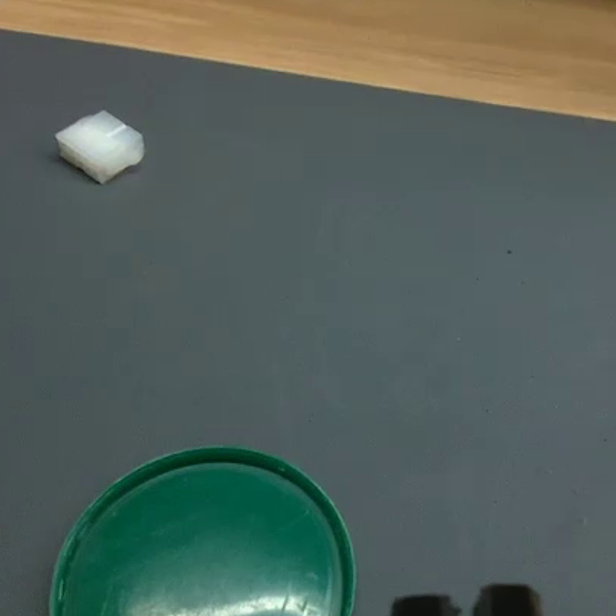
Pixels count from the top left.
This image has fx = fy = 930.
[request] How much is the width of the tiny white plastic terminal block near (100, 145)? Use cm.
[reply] Around 2.8 centimetres across.
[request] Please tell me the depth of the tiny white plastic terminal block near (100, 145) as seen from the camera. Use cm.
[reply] Maybe 38.3 centimetres.
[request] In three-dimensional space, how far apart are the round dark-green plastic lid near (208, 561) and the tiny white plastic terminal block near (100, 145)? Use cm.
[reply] I'd say 18.9 centimetres.
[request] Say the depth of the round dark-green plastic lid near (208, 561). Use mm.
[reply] 278 millimetres.
